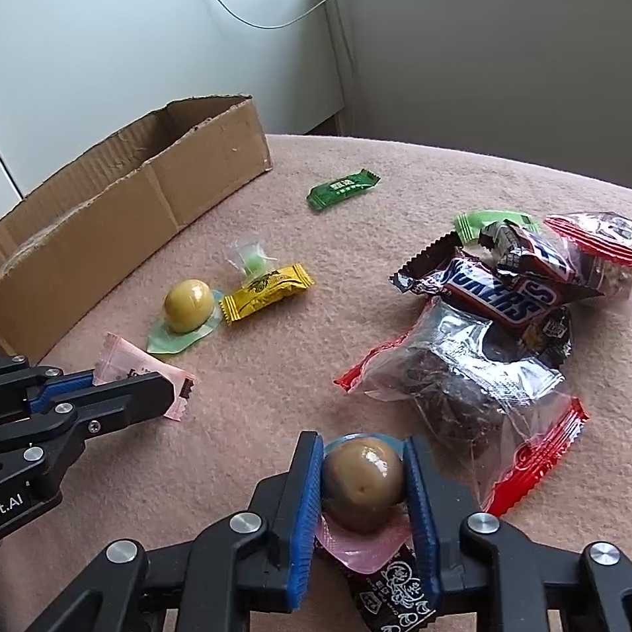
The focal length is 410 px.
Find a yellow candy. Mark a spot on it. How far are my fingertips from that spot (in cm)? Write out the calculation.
Where the fingertips would meet: at (361, 455), depth ~ 12.9 cm
Yellow candy: at (287, 281), depth ~ 19.4 cm
Forward = object depth - fingertip depth = 19.4 - 12.9 = 6.5 cm
Right of the fingertips ~ -3.5 cm
Down from the fingertips ~ -6.7 cm
Distance = sqrt(forward**2 + right**2 + down**2) = sqrt(6.5**2 + (-3.5)**2 + (-6.7)**2) = 10.0 cm
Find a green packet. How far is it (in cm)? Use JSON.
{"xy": [328, 194], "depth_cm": 25.1}
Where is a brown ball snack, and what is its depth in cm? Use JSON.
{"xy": [361, 469], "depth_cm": 10.7}
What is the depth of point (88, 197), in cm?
31.8
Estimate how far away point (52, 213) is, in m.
0.293
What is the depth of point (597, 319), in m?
0.162
